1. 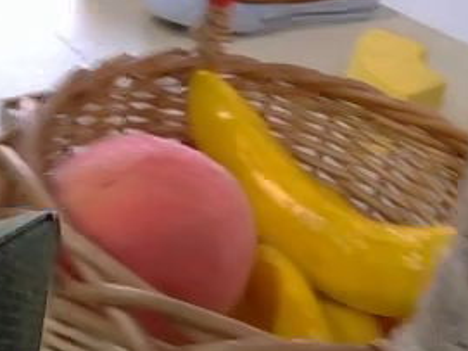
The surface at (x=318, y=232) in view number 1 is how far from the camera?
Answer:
25.2 cm
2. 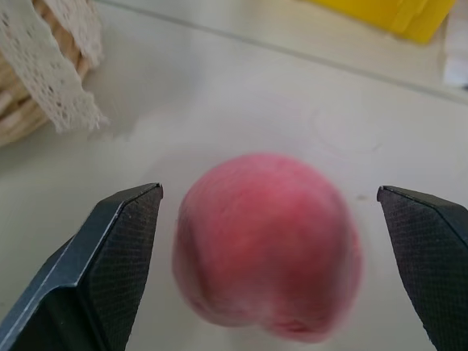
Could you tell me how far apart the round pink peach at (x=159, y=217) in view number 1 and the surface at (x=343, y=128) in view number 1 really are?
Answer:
15.2 cm
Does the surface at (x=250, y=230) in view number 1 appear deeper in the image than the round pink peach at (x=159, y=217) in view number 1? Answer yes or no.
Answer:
yes
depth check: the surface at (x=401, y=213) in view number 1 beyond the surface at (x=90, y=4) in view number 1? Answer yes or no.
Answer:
no
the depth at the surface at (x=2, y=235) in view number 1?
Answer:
8.3 cm
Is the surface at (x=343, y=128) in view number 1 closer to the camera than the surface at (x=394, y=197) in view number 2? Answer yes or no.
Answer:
no
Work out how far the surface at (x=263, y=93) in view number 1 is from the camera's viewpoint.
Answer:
31.0 cm
